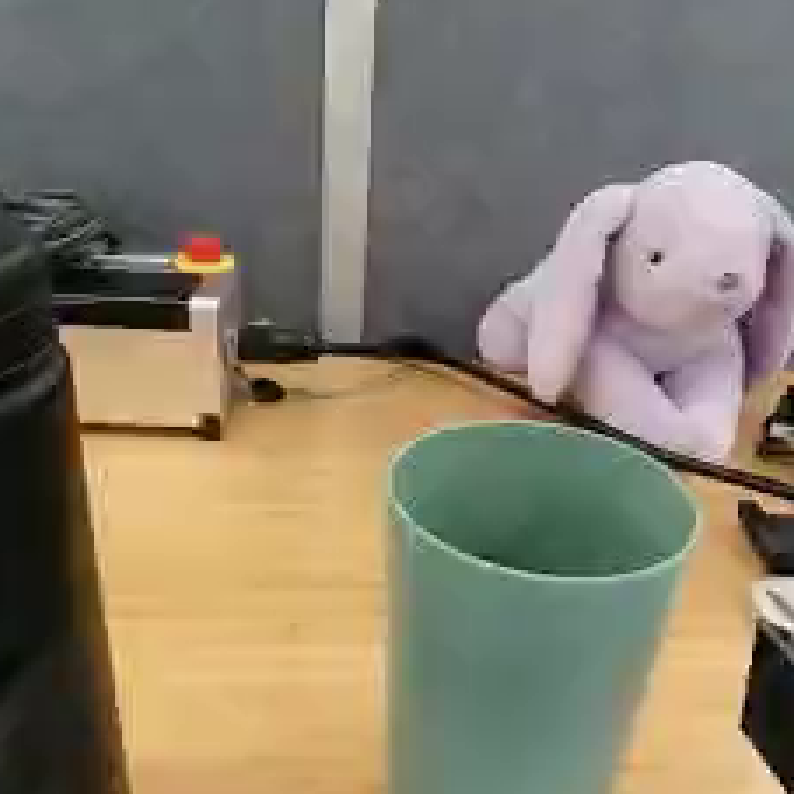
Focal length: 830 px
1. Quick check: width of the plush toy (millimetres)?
~198 millimeters
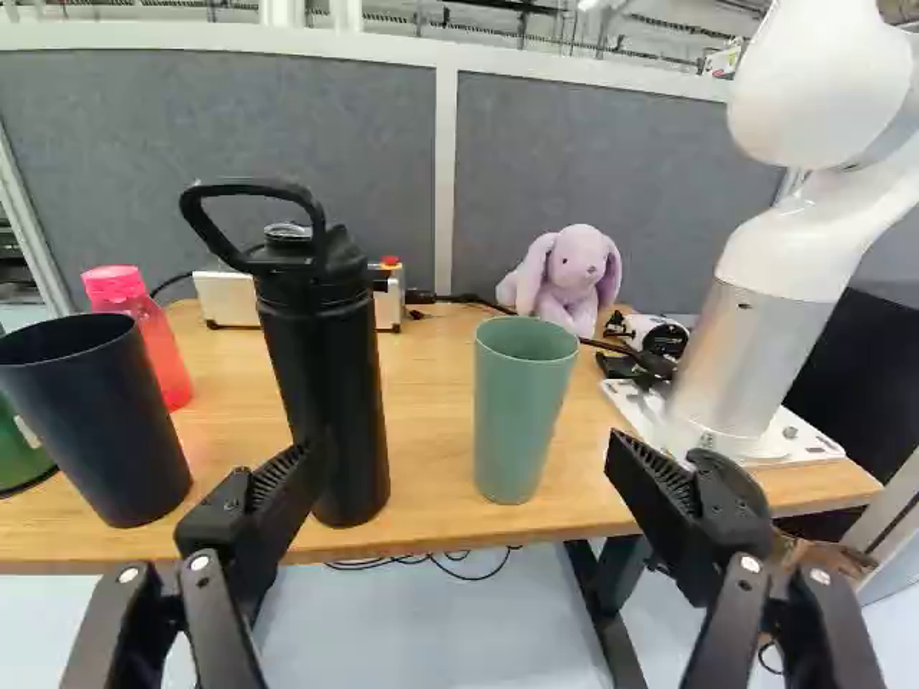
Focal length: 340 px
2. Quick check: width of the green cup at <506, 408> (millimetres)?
~69 millimeters
